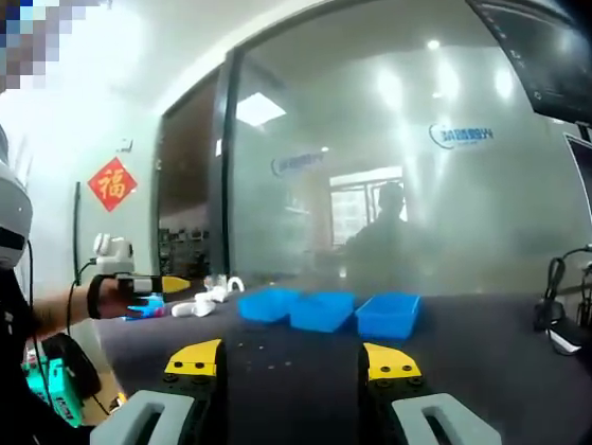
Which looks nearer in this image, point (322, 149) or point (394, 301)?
point (394, 301)

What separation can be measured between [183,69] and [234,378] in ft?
6.71

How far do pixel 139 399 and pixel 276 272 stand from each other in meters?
0.89

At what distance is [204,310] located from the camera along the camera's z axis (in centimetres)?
57.0

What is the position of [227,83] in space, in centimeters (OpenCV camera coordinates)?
(-41.3, -85.4, 112.6)

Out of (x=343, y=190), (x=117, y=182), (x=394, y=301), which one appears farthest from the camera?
(x=117, y=182)

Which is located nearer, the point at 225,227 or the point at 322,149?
the point at 322,149

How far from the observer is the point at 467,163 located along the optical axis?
55.2cm

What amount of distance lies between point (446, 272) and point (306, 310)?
1.537 ft

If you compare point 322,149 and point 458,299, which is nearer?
point 458,299

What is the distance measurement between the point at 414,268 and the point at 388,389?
68.1cm

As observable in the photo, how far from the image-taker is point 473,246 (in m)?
0.54

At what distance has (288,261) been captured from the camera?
0.89 meters

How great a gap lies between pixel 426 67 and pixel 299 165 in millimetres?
682

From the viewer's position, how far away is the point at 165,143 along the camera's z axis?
162.5cm

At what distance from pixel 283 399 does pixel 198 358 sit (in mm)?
205

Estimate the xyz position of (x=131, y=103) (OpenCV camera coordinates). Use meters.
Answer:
(-1.449, -1.100, 1.385)

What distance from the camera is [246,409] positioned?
18.7 cm

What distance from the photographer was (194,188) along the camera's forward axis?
135.8cm

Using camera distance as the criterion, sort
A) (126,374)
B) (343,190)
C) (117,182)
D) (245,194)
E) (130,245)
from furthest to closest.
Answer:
(117,182)
(245,194)
(343,190)
(130,245)
(126,374)

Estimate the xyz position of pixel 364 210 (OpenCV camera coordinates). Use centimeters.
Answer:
(23.2, -4.3, 73.4)

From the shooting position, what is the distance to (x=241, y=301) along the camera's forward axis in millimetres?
561

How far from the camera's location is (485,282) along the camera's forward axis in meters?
0.50
